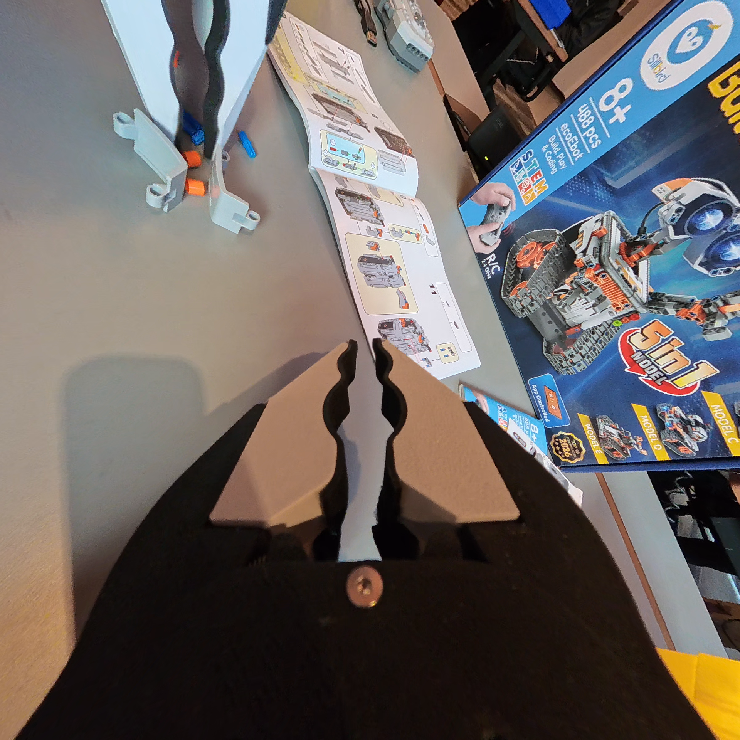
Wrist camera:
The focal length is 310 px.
> Estimate the camera's range to the worktop at pixel (200, 300). (Unit: inches)
Maybe 6.4 inches.
> How far back from the lens is the surface at (666, 94) (inches)?
The camera is 8.9 inches from the surface at (666, 94).
> Give an estimate of the distance between the surface at (140, 293) and the worktop at pixel (200, 300). (Unit: inches)
Approximately 1.0 inches.
> Estimate the camera's range to the surface at (734, 401). (Unit: inches)
The surface at (734, 401) sits about 8.5 inches away.
> Does the surface at (345, 24) lie beyond 30 inches of the camera? (Y/N)
N
> Which one is deeper in the image, the surface at (262, 261) or the surface at (140, 293)?
The surface at (262, 261) sits farther back.
> Find the distance between the surface at (696, 134) and the camera. (Unit: inches)
8.5 inches.
